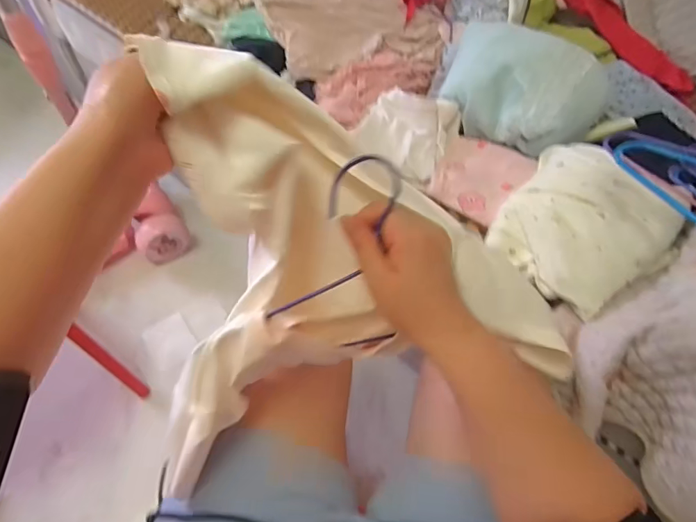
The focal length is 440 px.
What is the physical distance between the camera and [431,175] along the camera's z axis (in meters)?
0.654

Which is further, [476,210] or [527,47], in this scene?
[527,47]

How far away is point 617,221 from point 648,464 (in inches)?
10.84

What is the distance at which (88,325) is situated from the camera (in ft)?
3.029

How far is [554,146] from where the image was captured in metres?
0.650

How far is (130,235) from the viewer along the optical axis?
100.9cm

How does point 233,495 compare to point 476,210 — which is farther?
point 476,210

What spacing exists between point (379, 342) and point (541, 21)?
2.757ft

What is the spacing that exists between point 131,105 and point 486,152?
22.07 inches

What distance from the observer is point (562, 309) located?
0.543 m

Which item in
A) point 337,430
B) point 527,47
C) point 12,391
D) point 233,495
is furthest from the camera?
point 527,47

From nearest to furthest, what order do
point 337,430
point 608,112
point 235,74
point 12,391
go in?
point 12,391 < point 235,74 < point 337,430 < point 608,112

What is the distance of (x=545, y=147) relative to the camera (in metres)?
0.663

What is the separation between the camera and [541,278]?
0.531 m

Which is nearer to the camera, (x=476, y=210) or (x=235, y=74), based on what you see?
(x=235, y=74)

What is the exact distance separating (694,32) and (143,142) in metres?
1.020

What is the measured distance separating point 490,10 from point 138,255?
0.907 meters

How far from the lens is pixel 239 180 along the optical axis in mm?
301

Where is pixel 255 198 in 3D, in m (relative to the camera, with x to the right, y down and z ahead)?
(-0.065, -0.044, 0.309)

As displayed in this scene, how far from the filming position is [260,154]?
300 millimetres

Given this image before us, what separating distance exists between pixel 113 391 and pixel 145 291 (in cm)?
23.9

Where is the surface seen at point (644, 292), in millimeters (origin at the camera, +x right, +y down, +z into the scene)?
(343, 37, 507)

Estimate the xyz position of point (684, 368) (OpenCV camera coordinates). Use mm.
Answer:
(327, 104, 426)
